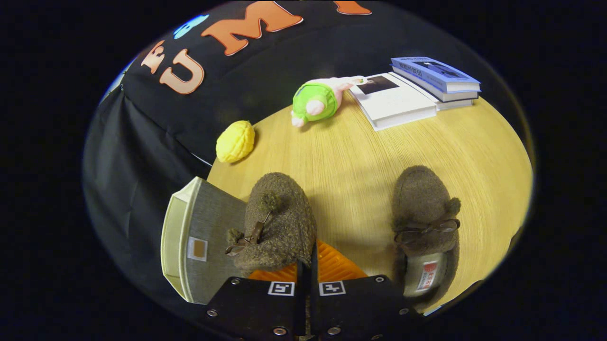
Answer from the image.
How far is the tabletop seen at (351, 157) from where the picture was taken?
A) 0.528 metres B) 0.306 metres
B) 0.306 metres
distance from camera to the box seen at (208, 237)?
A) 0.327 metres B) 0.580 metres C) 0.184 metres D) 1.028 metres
C) 0.184 metres
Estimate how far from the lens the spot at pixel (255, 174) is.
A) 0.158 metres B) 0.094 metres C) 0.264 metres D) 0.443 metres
D) 0.443 metres
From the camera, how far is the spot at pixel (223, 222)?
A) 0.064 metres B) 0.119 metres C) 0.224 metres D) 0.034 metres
C) 0.224 metres
